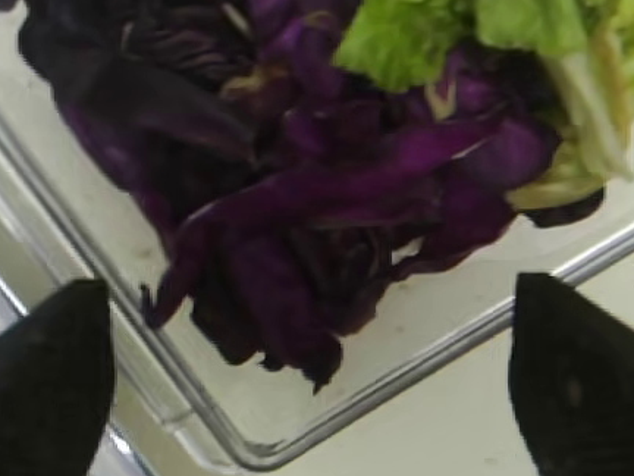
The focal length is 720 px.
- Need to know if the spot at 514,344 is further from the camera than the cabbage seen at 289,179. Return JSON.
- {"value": false}
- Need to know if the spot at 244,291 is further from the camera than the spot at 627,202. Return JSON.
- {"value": false}
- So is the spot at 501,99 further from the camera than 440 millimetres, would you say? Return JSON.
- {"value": false}
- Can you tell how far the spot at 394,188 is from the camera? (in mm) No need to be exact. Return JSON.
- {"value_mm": 179}
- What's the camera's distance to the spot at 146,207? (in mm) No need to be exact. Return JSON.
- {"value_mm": 174}
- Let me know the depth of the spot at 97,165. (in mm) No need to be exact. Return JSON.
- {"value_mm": 173}
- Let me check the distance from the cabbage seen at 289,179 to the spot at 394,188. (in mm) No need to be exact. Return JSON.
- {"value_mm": 29}
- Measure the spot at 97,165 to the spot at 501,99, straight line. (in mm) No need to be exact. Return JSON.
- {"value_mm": 100}
